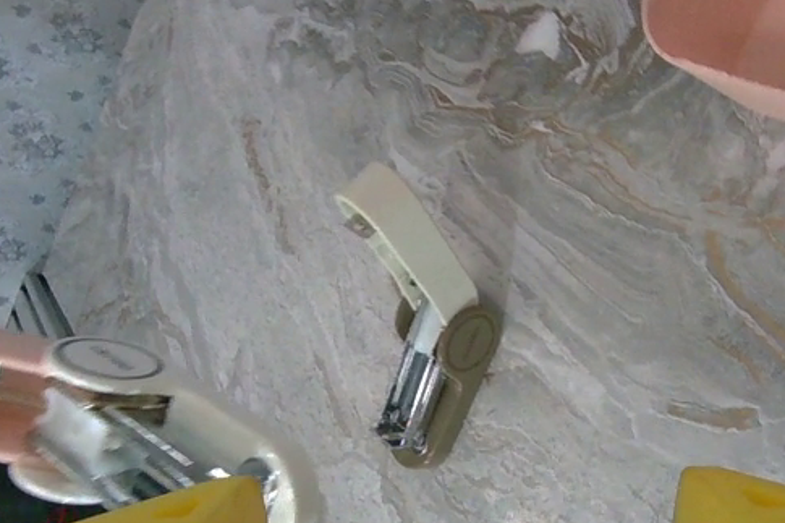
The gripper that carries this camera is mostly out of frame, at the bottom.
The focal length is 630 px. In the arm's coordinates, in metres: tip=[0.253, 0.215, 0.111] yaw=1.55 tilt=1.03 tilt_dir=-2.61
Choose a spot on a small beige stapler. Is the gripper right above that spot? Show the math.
Small beige stapler: pixel (431, 352)
Spot straight below the gripper: (716, 501)
Gap right in the picture ~ -0.079 m
Gap up in the picture ~ 0.049 m
Picture right, in the arm's axes = (cos(yaw), sin(yaw)) = (cos(1.55), sin(1.55)) = (0.021, 1.000)
Picture up, in the arm's axes = (-sin(yaw), cos(yaw)) = (-1.000, 0.021)
Move = gap right * picture right + gap up * picture up = -0.079 * (0.021, 1.000) + 0.049 * (-1.000, 0.021) = (-0.051, -0.078) m
New position = tip + move = (0.253, 0.215) + (-0.051, -0.078) = (0.202, 0.137) m
Distance to move = sqrt((-0.051)**2 + (-0.078)**2) = 0.093 m
Lined up (within 0.02 m)? 0.093 >= 0.02, so no
